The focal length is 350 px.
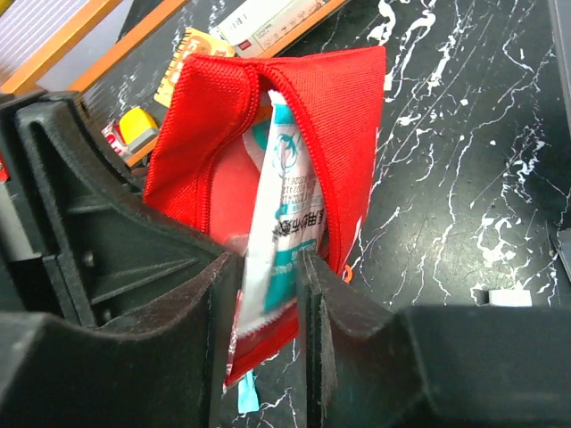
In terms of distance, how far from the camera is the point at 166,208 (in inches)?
5.90

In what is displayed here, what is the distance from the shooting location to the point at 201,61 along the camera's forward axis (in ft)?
0.34

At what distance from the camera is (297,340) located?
14.08 inches

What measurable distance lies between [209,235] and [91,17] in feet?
0.92

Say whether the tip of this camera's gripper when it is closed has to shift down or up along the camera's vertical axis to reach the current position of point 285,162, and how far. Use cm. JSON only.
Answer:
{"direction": "up", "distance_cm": 3.6}

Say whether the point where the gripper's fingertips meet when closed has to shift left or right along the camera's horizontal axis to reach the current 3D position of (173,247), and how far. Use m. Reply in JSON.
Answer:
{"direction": "left", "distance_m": 0.042}

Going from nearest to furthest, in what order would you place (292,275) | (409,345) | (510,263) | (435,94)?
(409,345) < (292,275) < (510,263) < (435,94)

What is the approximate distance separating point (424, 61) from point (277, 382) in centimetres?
36.1

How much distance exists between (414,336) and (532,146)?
1.161 feet

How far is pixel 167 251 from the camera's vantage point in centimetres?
15.5

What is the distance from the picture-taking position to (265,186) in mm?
126

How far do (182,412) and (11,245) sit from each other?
0.309 feet

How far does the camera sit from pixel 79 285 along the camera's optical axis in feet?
0.45

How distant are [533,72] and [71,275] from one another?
39.3 cm

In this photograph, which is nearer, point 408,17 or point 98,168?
point 98,168

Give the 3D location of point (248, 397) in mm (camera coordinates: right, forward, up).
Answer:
(-39, 363, -187)

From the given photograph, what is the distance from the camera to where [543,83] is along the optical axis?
314mm

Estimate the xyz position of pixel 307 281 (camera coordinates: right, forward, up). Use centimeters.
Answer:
(0.6, 10.5, -1.9)

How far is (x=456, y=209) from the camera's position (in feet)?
1.06

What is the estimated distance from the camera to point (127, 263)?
5.97 inches

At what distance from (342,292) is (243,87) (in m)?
0.07

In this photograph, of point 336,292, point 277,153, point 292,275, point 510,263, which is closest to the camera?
point 336,292

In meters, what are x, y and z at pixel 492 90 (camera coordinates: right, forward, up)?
(0.196, 0.329, 0.120)

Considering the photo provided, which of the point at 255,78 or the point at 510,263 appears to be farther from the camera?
the point at 510,263

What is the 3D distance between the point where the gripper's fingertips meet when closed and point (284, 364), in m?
0.25

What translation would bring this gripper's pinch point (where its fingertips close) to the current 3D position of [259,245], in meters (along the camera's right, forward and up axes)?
(-0.002, -0.018, 0.006)
